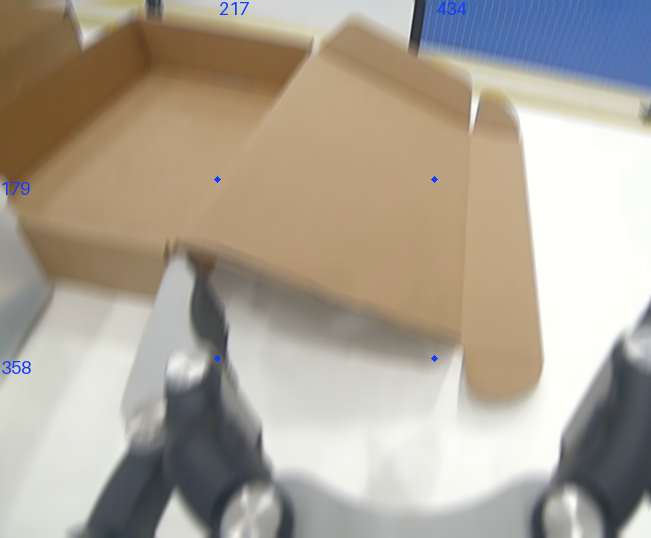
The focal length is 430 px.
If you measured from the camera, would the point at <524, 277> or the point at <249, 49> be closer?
the point at <524, 277>
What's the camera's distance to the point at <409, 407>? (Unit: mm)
about 287 millimetres
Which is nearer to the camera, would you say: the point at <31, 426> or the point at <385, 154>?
the point at <31, 426>
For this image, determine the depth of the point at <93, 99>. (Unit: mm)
about 484 millimetres
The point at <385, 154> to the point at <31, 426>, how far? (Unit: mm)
about 326 millimetres
